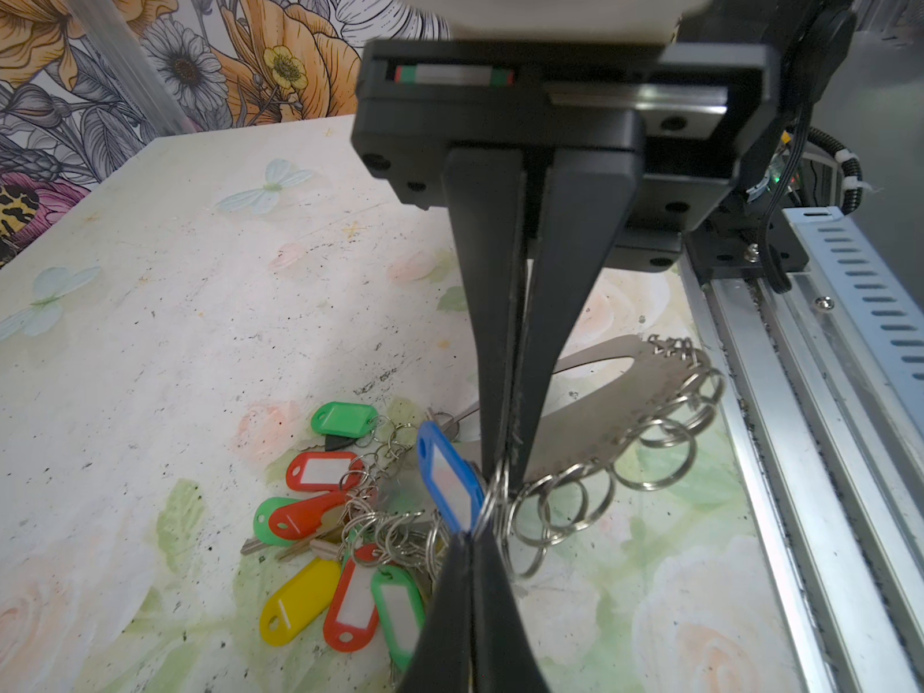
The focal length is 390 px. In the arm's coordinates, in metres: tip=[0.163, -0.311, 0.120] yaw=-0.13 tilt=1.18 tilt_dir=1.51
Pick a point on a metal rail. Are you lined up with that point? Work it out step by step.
Metal rail: pixel (833, 432)
Spot straight below the gripper: (513, 621)
Offset right in the picture ≈ 0.175 m
Offset up in the picture ≈ 0.072 m
Picture right, in the arm's axes = (cos(yaw), sin(yaw)) = (cos(-0.13), sin(-0.13)) = (0.992, -0.130)
Picture up, in the arm's axes = (-sin(yaw), cos(yaw)) = (0.130, 0.992)
Move = offset right × picture right + offset up × picture up = 0.175 × (0.992, -0.130) + 0.072 × (0.130, 0.992) = (0.183, 0.049) m
New position = tip + move = (0.163, -0.311) + (0.183, 0.049) = (0.346, -0.262) m
Length of the move = √(0.183² + 0.049²) = 0.189 m
Lined up (within 0.02 m)? 0.189 ≥ 0.02, so no
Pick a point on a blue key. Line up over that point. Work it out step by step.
Blue key: pixel (448, 474)
Spot straight below the gripper: (513, 621)
Offset right in the picture ≈ -0.007 m
Offset up in the picture ≈ 0.019 m
Picture right, in the arm's axes = (cos(yaw), sin(yaw)) = (cos(-0.13), sin(-0.13)) = (0.992, -0.130)
Picture up, in the arm's axes = (-sin(yaw), cos(yaw)) = (0.130, 0.992)
Move = offset right × picture right + offset up × picture up = -0.007 × (0.992, -0.130) + 0.019 × (0.130, 0.992) = (-0.004, 0.020) m
New position = tip + move = (0.163, -0.311) + (-0.004, 0.020) = (0.159, -0.291) m
Length of the move = √((-0.004)² + 0.020²) = 0.02040 m
Lined up to begin with (within 0.02 m)? 0.02040 ≥ 0.02, so no
